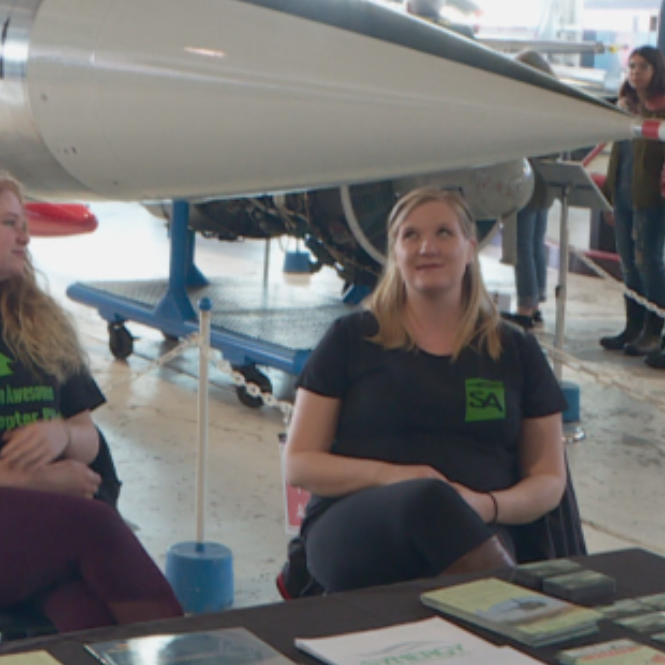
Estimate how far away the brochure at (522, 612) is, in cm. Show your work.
Opposite edges: (439, 588), (586, 636)
Actual span ≈ 22.2 cm
Span in the image = √((586 - 439)² + (636 - 588)²) = 155 px
Focal length ≈ 1400 px
Depth = focal length × actual span / span in the image = 1400 × 22.2 / 155 = 200.5 cm
